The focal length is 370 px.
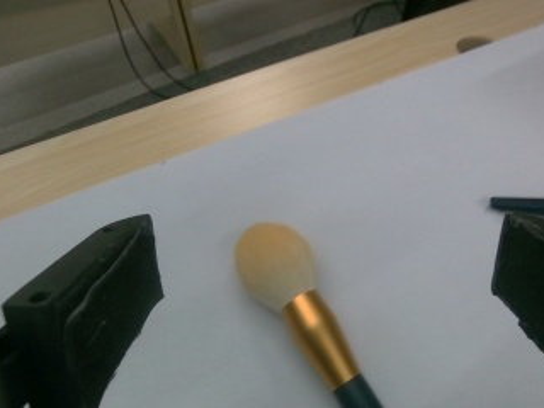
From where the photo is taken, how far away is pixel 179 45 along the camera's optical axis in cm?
137.7

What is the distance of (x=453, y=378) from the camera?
0.184 metres

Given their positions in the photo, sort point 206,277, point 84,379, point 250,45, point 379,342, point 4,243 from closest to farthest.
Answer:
point 84,379 < point 379,342 < point 206,277 < point 4,243 < point 250,45

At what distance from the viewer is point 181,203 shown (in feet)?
0.858

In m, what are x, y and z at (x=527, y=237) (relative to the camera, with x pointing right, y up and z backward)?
(0.055, -0.007, -0.077)

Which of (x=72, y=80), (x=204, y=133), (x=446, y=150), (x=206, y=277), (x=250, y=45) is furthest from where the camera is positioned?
(x=250, y=45)

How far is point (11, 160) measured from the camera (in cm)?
32.7

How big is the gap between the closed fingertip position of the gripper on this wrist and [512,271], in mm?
51

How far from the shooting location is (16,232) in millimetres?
255

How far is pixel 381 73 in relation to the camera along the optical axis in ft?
1.199

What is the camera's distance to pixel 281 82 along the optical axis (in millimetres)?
368

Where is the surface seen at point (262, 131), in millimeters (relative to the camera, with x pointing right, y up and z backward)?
(-7, 58, -300)

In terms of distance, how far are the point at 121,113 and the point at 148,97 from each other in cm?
12.0

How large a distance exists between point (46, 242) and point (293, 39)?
5.140ft

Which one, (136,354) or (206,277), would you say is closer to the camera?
(136,354)

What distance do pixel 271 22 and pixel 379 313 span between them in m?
1.565

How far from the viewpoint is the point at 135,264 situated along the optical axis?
0.081 metres

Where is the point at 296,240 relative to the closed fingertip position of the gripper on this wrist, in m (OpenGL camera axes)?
(-0.002, -0.012, -0.087)

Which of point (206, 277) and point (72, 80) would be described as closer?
point (206, 277)

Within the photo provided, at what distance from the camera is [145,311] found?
3.38 inches

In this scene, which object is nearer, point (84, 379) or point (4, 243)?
point (84, 379)

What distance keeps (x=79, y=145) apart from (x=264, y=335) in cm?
24.4

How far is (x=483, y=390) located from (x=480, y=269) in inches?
2.71

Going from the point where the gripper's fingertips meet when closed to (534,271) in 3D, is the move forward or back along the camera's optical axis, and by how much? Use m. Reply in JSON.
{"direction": "back", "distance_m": 0.037}

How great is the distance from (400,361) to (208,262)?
0.408 feet

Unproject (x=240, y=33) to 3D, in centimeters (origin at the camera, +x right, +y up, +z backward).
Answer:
(-12.7, 69.4, -150.4)

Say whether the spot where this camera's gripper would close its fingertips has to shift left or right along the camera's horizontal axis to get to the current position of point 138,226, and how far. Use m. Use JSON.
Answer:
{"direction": "left", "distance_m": 0.045}
